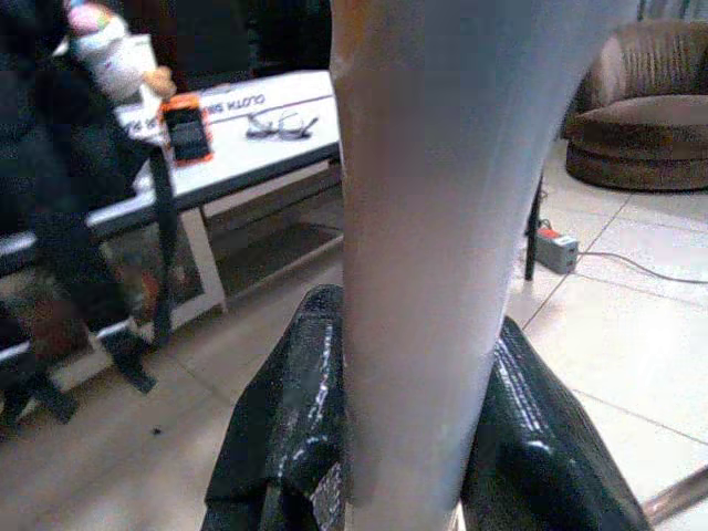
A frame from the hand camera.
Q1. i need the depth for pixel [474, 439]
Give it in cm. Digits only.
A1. 6.4

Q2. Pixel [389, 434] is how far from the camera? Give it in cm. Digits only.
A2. 6.2

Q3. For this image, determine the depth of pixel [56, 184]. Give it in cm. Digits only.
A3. 36.9

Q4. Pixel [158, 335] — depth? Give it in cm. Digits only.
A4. 51.4

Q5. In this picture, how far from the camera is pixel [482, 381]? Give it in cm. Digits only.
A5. 6.1

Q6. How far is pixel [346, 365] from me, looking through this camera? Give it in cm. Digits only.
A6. 6.4

